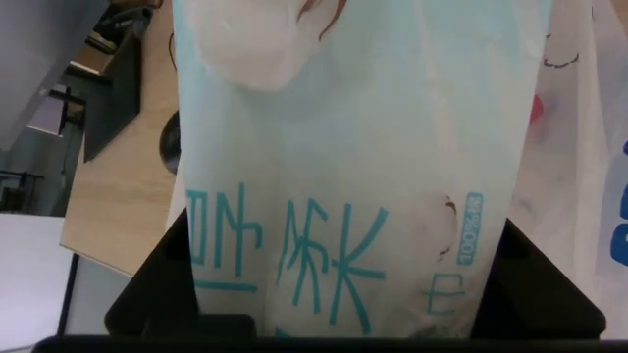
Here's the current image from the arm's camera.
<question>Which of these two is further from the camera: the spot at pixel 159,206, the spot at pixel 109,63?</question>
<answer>The spot at pixel 109,63.</answer>
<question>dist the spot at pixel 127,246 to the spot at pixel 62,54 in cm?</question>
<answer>About 27.1 centimetres.</answer>
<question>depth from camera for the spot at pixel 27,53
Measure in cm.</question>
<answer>About 41.5 centimetres.</answer>
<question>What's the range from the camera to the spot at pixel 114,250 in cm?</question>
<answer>About 48.5 centimetres.</answer>
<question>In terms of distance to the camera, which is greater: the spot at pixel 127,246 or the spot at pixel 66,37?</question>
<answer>The spot at pixel 127,246.</answer>
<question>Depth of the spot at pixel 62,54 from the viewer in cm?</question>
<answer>About 41.4 centimetres.</answer>
